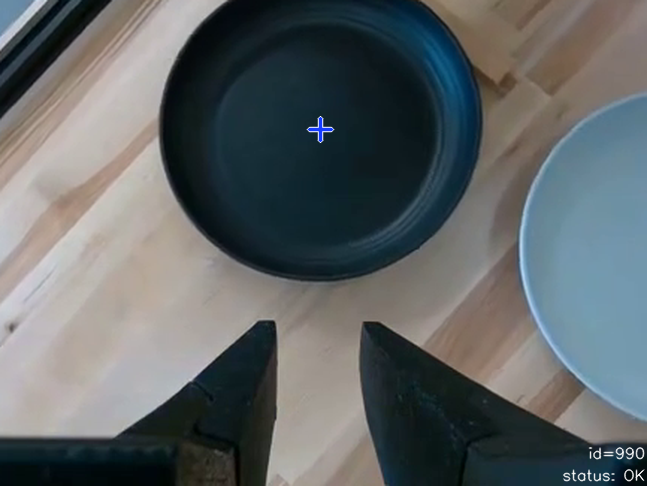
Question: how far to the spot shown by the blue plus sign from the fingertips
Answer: approximately 232 millimetres

